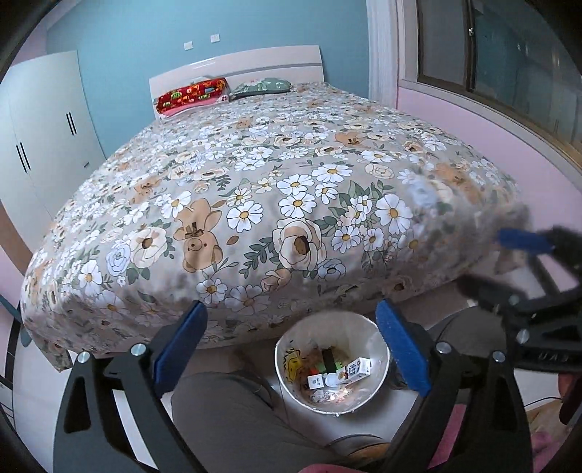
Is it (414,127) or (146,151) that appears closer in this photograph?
(414,127)

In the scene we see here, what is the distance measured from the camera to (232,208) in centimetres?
39.0

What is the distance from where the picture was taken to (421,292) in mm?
536

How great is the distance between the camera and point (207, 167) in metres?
0.56

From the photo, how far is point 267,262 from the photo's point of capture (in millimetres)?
355

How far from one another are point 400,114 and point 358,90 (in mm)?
1557

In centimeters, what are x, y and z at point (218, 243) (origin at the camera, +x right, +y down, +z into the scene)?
(-12.5, 0.3, 35.7)

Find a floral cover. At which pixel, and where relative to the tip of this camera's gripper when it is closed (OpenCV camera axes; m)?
[255,204], offset (-0.069, -0.102, 0.261)

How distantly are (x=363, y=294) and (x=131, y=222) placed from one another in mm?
563

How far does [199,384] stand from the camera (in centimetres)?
26.5

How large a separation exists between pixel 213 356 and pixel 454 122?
204.2cm

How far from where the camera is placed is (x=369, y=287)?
46.1cm

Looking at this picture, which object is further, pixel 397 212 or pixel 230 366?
pixel 230 366

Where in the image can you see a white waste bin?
[291,389]

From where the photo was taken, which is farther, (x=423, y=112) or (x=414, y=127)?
(x=423, y=112)

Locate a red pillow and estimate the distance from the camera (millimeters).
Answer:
(193, 95), 1419 millimeters

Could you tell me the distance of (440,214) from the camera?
14.86 inches

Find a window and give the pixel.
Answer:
(509, 55)

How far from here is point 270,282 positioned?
36.0 centimetres

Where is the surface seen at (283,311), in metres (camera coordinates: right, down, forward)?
(-0.021, 0.145, 0.444)

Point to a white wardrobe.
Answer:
[40,138]

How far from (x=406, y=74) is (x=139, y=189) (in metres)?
2.31
